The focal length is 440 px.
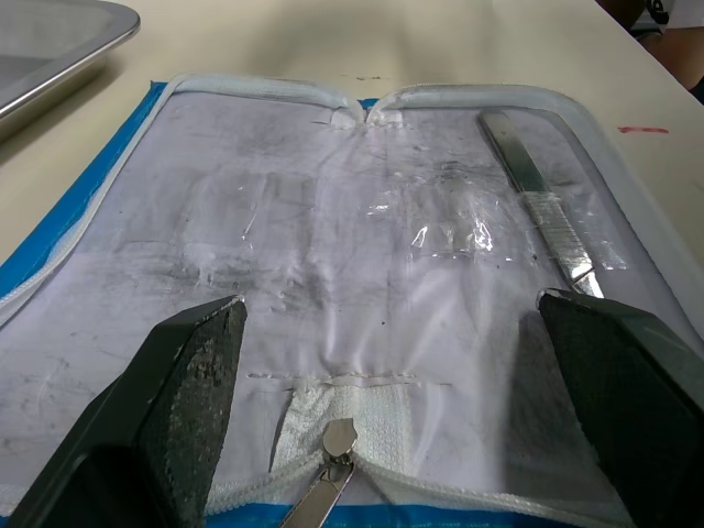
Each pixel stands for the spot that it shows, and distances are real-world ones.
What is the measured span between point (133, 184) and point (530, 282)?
130 mm

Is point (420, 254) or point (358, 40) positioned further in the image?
point (358, 40)

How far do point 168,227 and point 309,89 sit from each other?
0.305 ft

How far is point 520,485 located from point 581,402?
0.02 metres

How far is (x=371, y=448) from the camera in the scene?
0.09 metres

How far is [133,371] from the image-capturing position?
64 millimetres

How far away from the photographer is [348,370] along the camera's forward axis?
10.0 cm

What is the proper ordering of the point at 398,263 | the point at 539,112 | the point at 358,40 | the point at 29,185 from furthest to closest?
the point at 358,40 → the point at 539,112 → the point at 29,185 → the point at 398,263

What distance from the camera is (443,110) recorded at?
180 mm

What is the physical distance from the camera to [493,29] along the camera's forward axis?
27.4 centimetres

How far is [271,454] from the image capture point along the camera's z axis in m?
0.09

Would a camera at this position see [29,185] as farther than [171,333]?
Yes

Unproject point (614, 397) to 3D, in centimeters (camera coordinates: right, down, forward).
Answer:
(4.3, 2.2, 7.1)

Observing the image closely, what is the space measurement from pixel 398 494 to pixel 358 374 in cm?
2.7

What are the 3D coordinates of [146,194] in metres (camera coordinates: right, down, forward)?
(-0.068, -0.023, 0.143)

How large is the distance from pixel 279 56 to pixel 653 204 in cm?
20.0

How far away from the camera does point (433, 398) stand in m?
0.09

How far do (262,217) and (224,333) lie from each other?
5.6cm

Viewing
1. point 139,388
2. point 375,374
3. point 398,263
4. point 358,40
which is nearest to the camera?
point 139,388

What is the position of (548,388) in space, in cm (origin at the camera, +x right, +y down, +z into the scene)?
(4.3, 2.8, 9.5)

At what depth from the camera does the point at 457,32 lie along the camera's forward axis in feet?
0.89

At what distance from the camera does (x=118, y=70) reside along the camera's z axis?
0.23 meters
